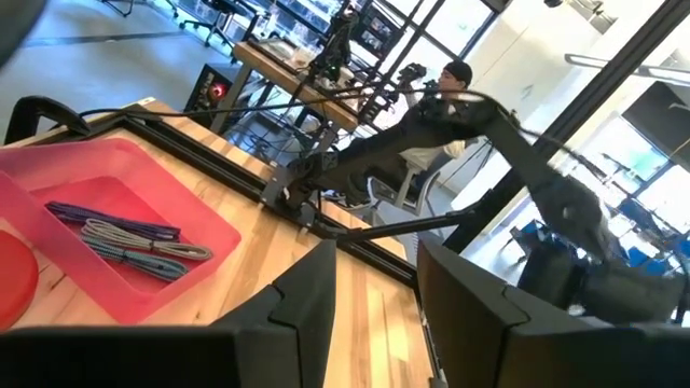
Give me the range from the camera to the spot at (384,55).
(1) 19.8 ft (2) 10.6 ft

(2) 10.6 ft

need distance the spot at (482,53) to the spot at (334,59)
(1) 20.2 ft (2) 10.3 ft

(2) 10.3 ft

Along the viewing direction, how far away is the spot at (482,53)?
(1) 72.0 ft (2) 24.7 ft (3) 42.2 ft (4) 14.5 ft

(4) 14.5 ft

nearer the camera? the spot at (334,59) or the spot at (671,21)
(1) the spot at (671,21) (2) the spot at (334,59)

(1) the spot at (671,21)

